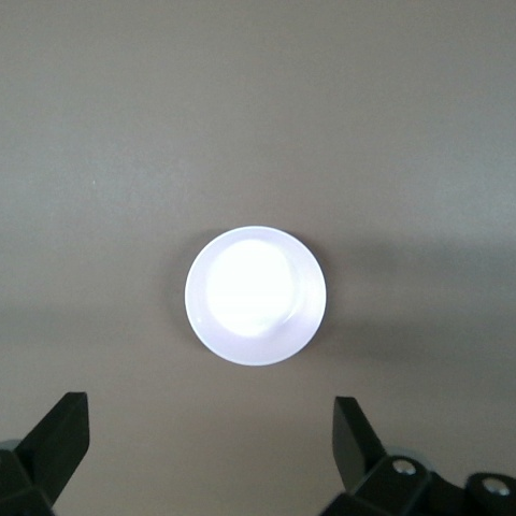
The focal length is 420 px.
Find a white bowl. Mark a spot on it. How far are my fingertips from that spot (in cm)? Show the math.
Where the fingertips would meet: pixel (211, 420), depth ≈ 16.4 cm
White bowl: pixel (254, 292), depth ≈ 38.9 cm
Ahead = object depth - fingertip depth = 38.9 - 16.4 = 22.5 cm
Right of the fingertips ≈ 2.6 cm
Down from the fingertips ≈ -3.4 cm
Straight-line distance = sqrt(ahead^2 + right^2 + down^2) = sqrt(22.5^2 + 2.6^2 + (-3.4)^2) = 22.9 cm
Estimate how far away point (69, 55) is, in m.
0.380
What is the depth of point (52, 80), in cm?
38.2
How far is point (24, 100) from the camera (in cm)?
38.5
